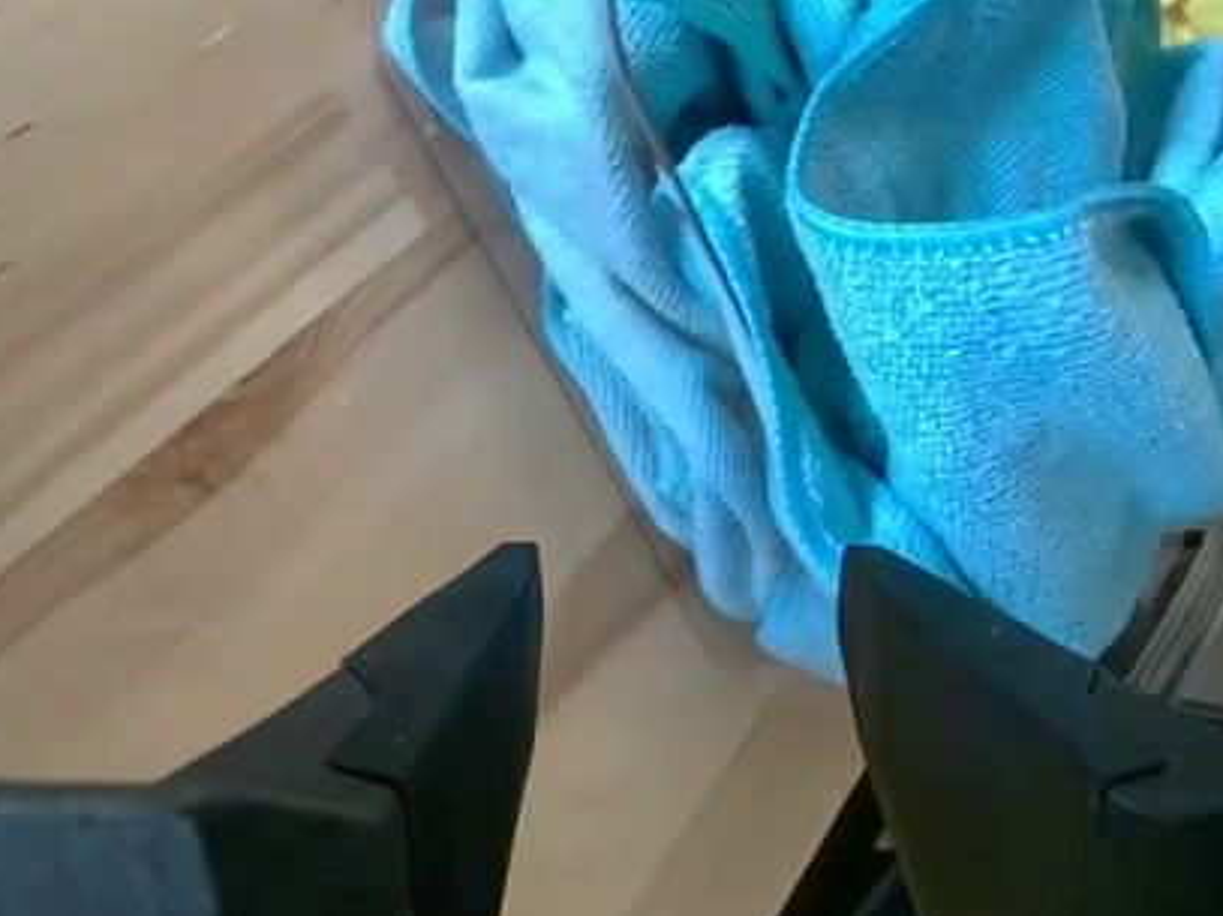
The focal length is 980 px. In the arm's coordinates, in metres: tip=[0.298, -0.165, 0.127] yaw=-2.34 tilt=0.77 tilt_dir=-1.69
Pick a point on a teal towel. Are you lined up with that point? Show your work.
Teal towel: at (939, 370)
Where the gripper would land if lowered vertically: (289, 555)
Gap right in the image ~ 0.068 m
Gap up in the image ~ 0.034 m
Image right, in the arm's axes = (cos(yaw), sin(yaw)) = (cos(-2.34), sin(-2.34)) = (-0.696, -0.718)
Image up, in the arm's axes = (-sin(yaw), cos(yaw)) = (0.718, -0.696)
Move = gap right * image right + gap up * image up = 0.068 * (-0.696, -0.718) + 0.034 * (0.718, -0.696) = (-0.023, -0.072) m
Goal = tip + move = (0.298, -0.165) + (-0.023, -0.072) = (0.275, -0.237) m
Distance to move = sqrt((-0.023)**2 + (-0.072)**2) = 0.076 m
Lined up (within 0.02 m)? 0.076 >= 0.02, so no
